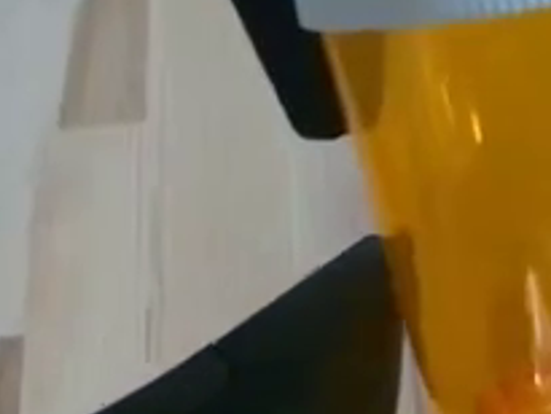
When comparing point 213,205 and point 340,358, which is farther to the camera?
point 213,205

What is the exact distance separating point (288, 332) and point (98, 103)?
26.5 centimetres

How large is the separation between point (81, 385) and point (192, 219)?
6.2 centimetres

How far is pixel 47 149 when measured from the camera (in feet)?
1.095

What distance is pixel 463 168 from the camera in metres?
0.082

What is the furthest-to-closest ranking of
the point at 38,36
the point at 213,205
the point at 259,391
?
the point at 38,36, the point at 213,205, the point at 259,391

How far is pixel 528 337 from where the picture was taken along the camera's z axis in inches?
3.36

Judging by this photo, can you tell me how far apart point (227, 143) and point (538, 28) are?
0.817ft

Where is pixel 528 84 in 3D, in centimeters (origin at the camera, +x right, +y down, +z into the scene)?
(2.2, -1.1, 7.5)

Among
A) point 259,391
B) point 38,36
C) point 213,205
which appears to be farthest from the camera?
point 38,36

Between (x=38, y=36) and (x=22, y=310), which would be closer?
(x=22, y=310)

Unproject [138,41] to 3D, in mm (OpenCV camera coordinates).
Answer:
(-48, -61, 337)

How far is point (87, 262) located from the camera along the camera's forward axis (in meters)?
0.320

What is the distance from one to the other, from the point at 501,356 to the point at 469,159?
2.1 centimetres

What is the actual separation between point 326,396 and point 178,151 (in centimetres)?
25.2

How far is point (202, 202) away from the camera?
1.036 feet

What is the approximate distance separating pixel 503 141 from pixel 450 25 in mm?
12

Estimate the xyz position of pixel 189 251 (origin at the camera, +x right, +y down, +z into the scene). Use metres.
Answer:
(-0.026, 0.014, 0.313)

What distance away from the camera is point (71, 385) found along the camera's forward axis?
311 millimetres

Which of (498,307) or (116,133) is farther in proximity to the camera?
(116,133)

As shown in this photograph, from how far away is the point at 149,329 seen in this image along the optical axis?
1.015 ft

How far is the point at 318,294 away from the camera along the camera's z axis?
8.9cm

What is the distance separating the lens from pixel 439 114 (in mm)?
81
